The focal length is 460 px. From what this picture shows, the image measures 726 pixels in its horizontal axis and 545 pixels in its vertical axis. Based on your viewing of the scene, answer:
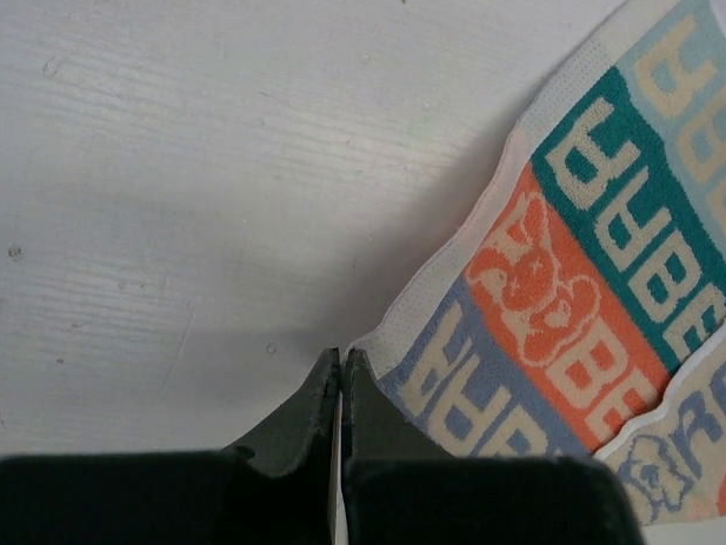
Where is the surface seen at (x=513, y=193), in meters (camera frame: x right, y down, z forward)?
(0.061, -0.032, 0.185)

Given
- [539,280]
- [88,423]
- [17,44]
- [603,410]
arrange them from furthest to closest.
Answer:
[603,410] > [539,280] > [88,423] > [17,44]

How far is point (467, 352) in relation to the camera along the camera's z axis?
0.190 meters

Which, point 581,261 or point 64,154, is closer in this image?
point 64,154

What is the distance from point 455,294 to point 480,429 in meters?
0.064

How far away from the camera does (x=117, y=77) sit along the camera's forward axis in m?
0.155

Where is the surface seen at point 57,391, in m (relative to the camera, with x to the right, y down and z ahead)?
(-0.110, 0.043, 0.165)

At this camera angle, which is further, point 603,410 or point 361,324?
point 603,410

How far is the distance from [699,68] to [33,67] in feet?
0.895

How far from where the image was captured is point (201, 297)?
17.3cm

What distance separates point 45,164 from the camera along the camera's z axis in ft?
0.503

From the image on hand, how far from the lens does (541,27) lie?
0.193m

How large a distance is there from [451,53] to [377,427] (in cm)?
15.7

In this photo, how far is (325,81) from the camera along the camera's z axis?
6.80 inches

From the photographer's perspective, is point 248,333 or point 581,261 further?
point 581,261

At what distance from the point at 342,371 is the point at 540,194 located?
0.392 ft

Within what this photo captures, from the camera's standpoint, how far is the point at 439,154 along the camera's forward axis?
0.190 metres

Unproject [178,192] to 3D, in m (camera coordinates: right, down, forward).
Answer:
(-0.066, -0.029, 0.165)

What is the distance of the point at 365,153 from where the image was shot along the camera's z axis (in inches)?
7.13

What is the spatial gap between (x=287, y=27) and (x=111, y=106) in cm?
6.7

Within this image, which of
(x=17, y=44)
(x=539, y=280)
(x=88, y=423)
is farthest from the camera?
(x=539, y=280)

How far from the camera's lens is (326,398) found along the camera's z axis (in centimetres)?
10.1

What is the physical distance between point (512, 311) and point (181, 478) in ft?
0.588
